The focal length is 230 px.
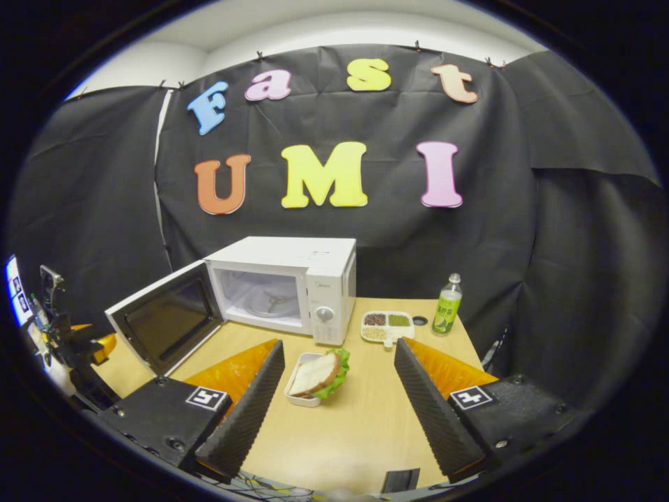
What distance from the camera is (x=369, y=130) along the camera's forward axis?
2.609 feet

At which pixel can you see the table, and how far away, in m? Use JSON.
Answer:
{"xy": [357, 417], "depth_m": 0.313}

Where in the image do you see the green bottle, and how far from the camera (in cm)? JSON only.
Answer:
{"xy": [447, 312], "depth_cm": 53.1}

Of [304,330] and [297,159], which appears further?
[297,159]

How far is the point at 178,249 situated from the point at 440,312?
4.180 feet

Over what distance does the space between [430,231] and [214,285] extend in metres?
0.805

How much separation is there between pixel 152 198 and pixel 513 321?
1843 mm

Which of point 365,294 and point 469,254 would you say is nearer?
point 469,254

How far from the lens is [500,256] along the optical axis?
772mm

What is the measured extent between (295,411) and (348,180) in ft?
2.887

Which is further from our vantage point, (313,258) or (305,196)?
(305,196)

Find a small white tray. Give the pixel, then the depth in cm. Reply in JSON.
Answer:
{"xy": [296, 401], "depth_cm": 33.9}

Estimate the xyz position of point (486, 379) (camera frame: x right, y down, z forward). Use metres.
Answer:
(0.072, 0.068, 0.070)

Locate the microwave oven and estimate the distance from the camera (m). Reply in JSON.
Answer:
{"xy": [287, 287], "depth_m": 0.691}

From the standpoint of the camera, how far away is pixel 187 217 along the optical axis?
0.962m

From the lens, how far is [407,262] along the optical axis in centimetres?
88.5

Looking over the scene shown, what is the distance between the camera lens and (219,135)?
2.763 ft

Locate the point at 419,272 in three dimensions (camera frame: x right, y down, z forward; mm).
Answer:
(358, 103, 884)

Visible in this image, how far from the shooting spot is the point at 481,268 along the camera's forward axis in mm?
811

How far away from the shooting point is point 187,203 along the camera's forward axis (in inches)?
37.20

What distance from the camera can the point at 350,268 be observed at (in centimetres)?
61.8

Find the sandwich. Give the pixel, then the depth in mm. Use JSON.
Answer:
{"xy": [319, 375], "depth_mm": 347}
